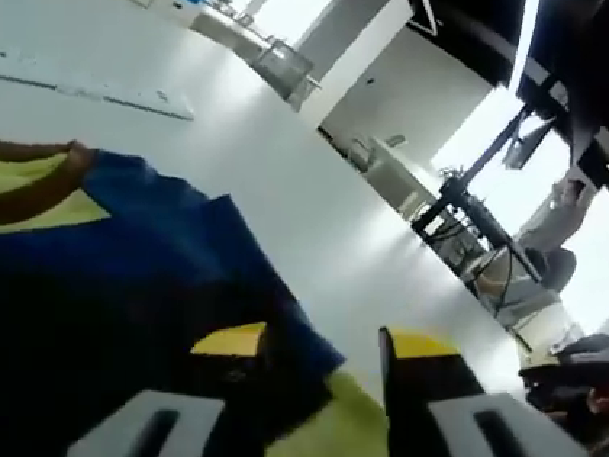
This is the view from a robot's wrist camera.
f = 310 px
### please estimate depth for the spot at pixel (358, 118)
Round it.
It's roughly 4.8 m from the lens.

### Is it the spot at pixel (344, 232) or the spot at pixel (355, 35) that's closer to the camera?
The nearer one is the spot at pixel (344, 232).

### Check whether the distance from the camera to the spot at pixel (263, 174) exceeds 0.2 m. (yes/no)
yes

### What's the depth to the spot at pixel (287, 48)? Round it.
Close to 2.5 m.

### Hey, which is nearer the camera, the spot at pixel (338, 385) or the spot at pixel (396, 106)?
Going with the spot at pixel (338, 385).

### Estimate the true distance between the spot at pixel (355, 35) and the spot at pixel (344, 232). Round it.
About 4.2 m apart.

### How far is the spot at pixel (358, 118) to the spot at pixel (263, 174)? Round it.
I get 4.9 m.

